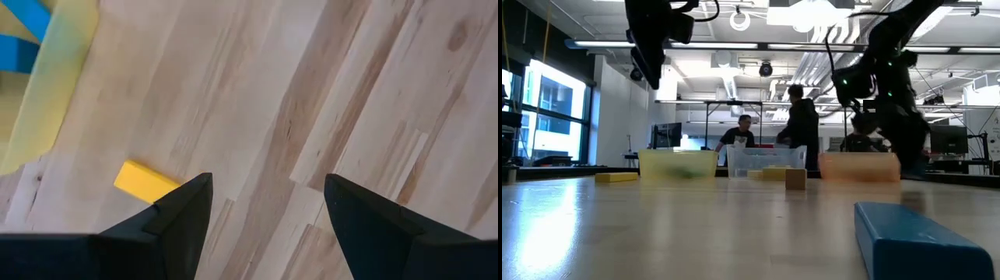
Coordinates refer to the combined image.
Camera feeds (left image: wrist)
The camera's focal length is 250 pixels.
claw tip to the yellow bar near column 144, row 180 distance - 19.5 cm.
